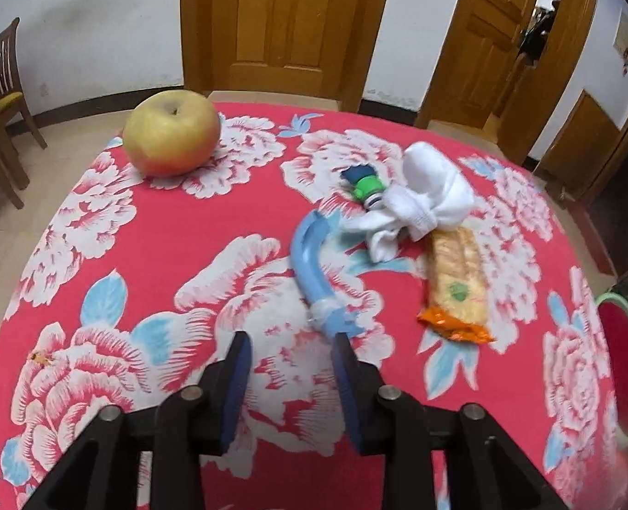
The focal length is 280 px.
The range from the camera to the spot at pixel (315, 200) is 20.3 cm.
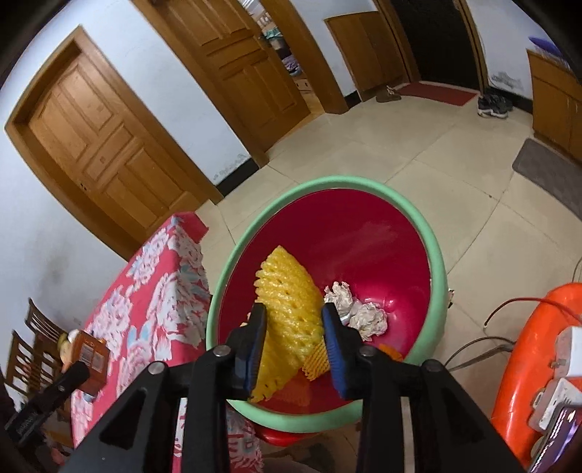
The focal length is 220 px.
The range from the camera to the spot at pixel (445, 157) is 85.5 cm.
